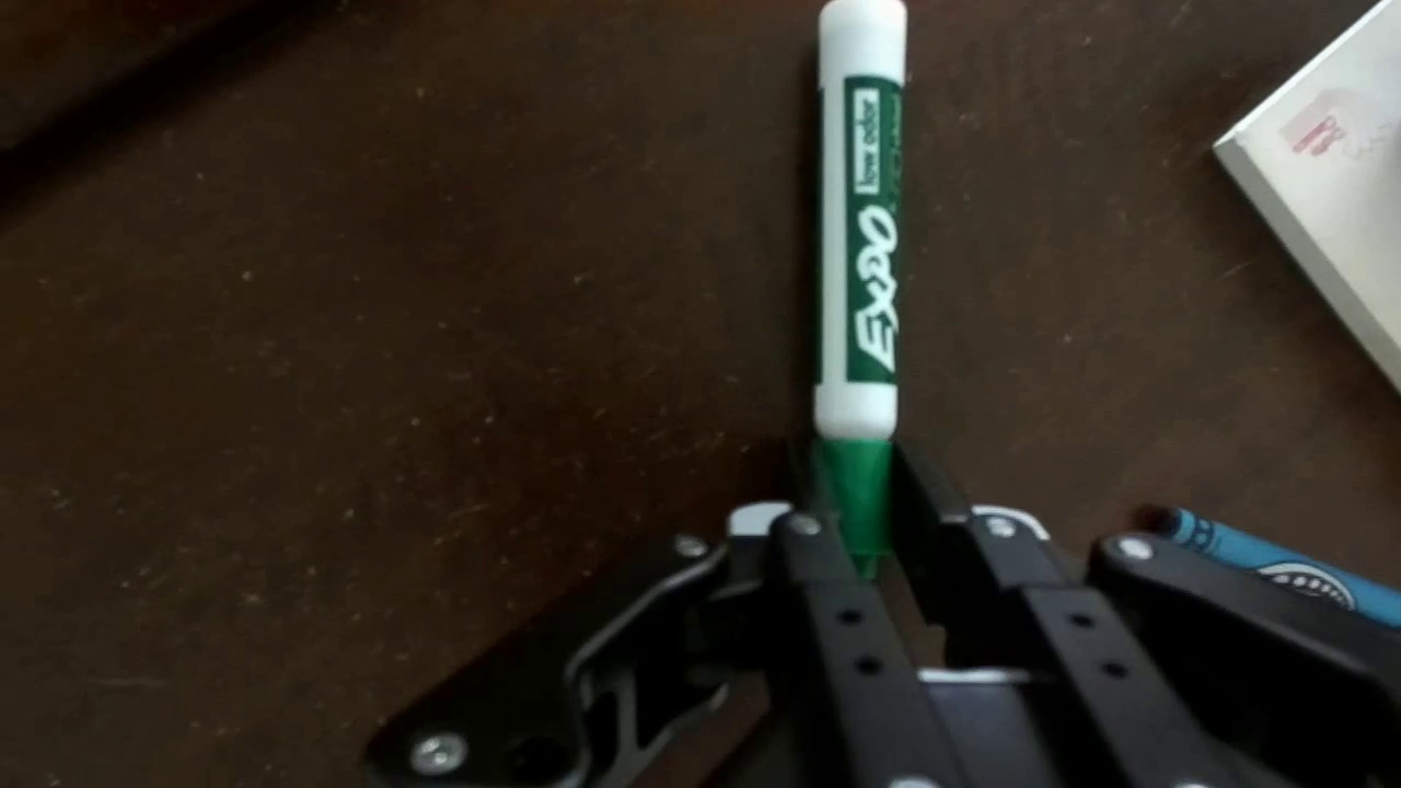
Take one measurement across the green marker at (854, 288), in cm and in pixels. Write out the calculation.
Physical size ≈ 1.7 cm
Opposite edges: (817, 288), (898, 289)
Size in pixels = sqrt((898 - 817)^2 + (289 - 288)^2) = 81 px
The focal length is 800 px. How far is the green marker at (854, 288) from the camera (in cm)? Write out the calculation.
Distance = focal length * physical size / size in pixels = 800 * 1.7 / 81 = 16.8 cm
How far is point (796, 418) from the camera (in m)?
0.179
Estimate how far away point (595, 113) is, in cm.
17.6
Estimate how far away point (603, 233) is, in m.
0.175
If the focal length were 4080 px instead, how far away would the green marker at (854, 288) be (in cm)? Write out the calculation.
Distance = focal length * physical size / size in pixels = 4080 * 1.7 / 81 = 85.6 cm
